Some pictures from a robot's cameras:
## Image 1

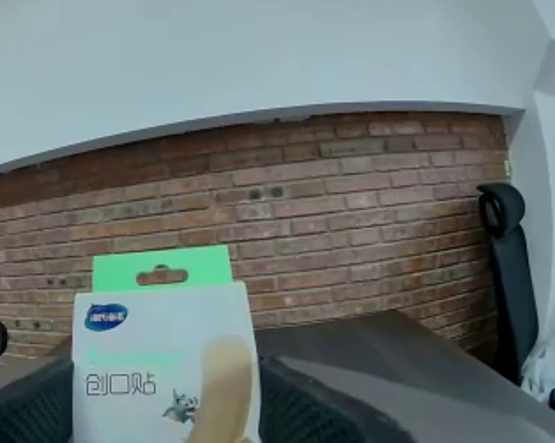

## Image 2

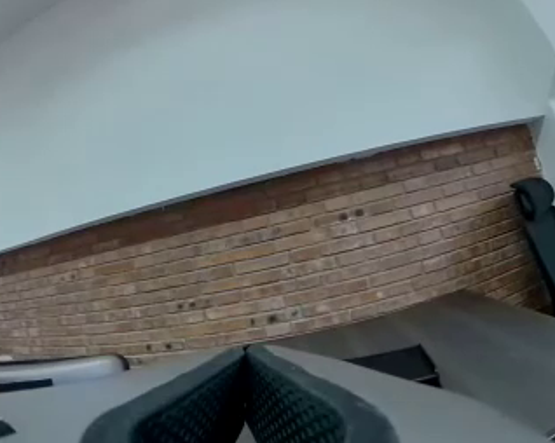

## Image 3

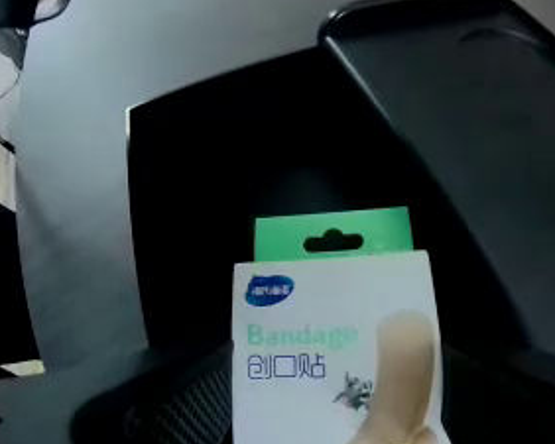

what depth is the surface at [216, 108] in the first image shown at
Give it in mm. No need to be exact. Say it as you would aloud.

six hundred ninety-nine millimetres

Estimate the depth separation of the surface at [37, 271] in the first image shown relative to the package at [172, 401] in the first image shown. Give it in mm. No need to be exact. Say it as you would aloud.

six hundred twenty-seven millimetres

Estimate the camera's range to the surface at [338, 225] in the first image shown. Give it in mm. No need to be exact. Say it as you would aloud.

nine hundred twelve millimetres

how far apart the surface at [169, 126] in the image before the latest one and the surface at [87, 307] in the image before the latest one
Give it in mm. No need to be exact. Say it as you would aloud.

nine hundred ninety-nine millimetres

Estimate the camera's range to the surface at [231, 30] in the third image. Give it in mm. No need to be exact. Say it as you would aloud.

two hundred fifty-two millimetres

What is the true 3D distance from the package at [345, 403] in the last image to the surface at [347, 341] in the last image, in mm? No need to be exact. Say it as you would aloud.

nineteen millimetres

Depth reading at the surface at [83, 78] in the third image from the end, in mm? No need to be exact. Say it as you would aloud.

six hundred eleven millimetres

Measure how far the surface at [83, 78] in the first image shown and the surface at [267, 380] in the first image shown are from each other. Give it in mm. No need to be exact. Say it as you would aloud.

nine hundred nineteen millimetres

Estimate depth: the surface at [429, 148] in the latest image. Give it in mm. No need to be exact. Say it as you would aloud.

one hundred two millimetres

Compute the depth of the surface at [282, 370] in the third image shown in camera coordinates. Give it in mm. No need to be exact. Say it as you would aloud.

ninety-one millimetres

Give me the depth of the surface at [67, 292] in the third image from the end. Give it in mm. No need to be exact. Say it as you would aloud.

seven hundred thirty millimetres

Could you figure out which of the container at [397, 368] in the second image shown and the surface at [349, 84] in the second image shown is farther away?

the surface at [349, 84] in the second image shown

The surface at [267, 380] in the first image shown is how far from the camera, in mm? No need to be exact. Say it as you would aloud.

eighty-seven millimetres

